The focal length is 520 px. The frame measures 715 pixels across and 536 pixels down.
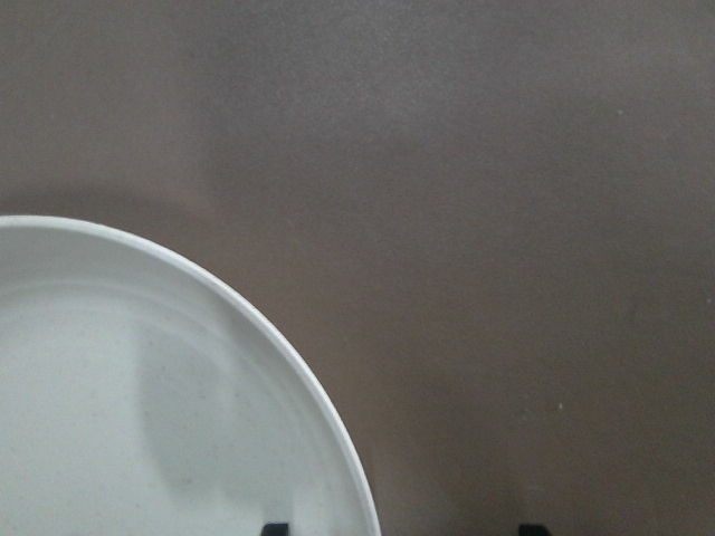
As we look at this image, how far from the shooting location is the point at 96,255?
156 mm

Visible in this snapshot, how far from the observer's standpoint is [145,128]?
168 millimetres

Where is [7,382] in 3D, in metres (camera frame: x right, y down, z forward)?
(-0.114, 0.038, 0.167)

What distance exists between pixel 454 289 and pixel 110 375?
0.11m

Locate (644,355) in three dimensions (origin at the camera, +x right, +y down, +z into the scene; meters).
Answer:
(0.086, 0.027, 0.155)

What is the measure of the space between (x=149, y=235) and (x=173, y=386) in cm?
4.9

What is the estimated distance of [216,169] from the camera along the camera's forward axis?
0.17m

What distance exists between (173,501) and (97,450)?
3.0 cm

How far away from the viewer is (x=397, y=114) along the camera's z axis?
0.16 m

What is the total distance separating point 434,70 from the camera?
0.16 metres

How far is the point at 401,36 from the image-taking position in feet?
0.53

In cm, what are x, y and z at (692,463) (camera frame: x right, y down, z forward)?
(10.0, 5.9, 15.4)

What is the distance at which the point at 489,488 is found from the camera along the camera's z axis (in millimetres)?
160

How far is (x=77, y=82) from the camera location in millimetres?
170

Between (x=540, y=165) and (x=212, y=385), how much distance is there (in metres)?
0.12

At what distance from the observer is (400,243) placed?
6.35 inches

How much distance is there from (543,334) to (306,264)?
0.08 meters

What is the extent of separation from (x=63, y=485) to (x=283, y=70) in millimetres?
151
